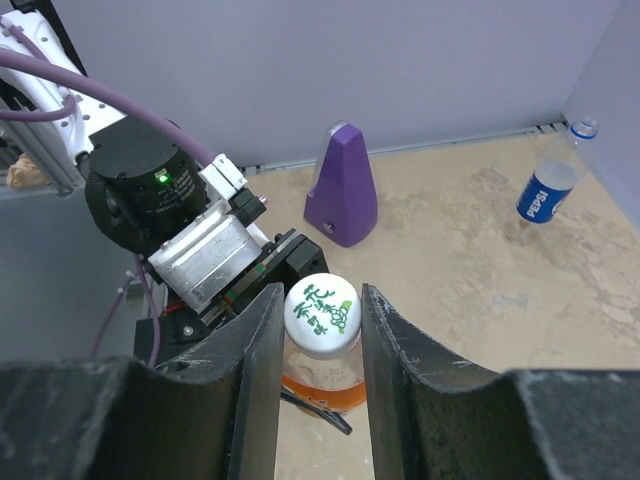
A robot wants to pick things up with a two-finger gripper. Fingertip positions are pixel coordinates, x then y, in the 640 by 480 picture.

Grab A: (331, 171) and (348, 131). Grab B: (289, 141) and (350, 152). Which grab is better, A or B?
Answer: A

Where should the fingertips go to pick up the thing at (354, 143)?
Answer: [[312, 143], [373, 155]]

